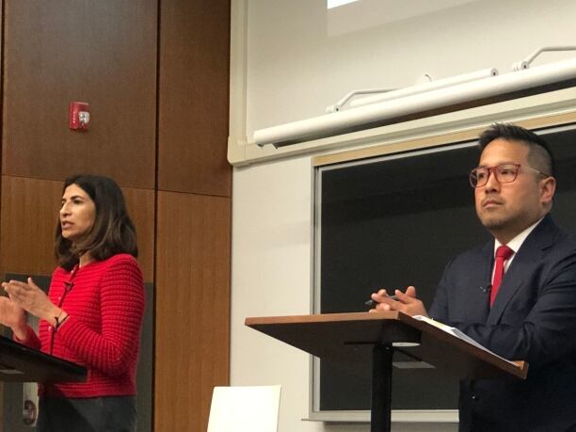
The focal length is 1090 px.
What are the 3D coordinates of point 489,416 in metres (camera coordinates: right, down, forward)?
(0.53, 0.53, 2.88)

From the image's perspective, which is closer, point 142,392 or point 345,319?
point 345,319

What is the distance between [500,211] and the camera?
309 cm

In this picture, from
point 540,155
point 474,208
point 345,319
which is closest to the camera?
point 345,319

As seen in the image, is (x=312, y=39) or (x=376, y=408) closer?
(x=376, y=408)

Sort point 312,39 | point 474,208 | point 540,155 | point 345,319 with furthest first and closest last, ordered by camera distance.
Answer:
point 312,39 → point 474,208 → point 540,155 → point 345,319

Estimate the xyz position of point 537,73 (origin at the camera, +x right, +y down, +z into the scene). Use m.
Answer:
(1.09, -0.62, 4.76)

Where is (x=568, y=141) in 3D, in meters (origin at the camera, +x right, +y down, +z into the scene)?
(1.27, -0.34, 4.92)

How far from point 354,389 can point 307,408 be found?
1.25 feet

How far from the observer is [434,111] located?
544cm

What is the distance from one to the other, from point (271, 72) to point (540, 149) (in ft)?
11.5

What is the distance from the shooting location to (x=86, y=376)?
3202 mm

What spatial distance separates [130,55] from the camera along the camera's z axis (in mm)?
6344

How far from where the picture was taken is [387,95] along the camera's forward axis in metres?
5.56

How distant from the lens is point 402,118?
5552 millimetres

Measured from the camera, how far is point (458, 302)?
3139 millimetres

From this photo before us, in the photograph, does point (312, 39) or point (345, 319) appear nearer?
point (345, 319)

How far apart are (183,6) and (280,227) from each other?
1488mm

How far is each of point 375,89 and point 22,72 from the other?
1.90m

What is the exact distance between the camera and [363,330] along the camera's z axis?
257 centimetres

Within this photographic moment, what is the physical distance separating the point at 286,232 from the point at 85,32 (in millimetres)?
1605

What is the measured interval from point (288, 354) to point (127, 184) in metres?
1.33

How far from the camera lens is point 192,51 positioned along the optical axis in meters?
6.62
